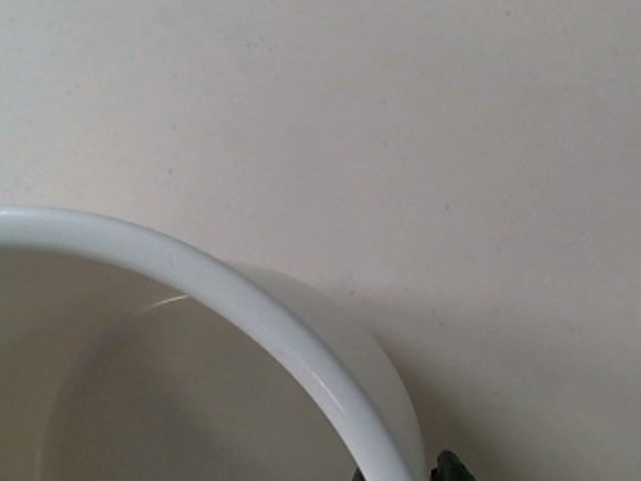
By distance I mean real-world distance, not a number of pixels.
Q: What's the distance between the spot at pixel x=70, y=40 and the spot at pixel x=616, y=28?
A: 12.6 centimetres
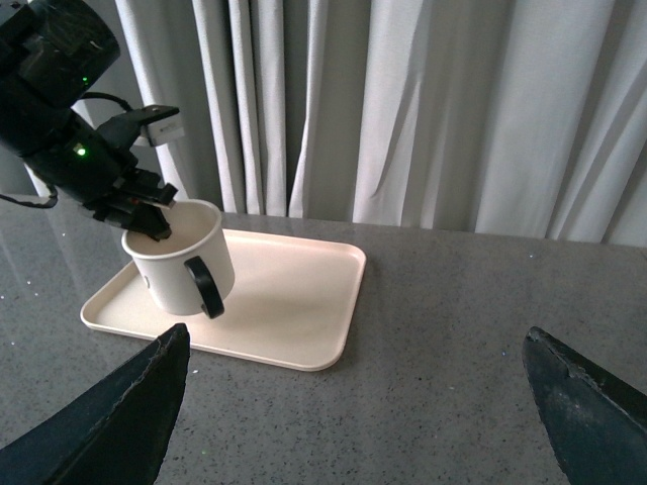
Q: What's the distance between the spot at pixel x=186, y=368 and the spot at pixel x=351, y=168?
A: 55.4 centimetres
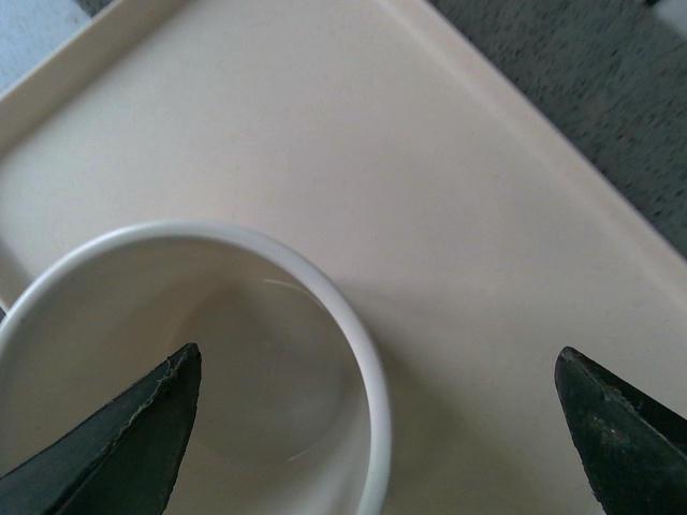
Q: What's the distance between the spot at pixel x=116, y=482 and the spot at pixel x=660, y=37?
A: 26.8 centimetres
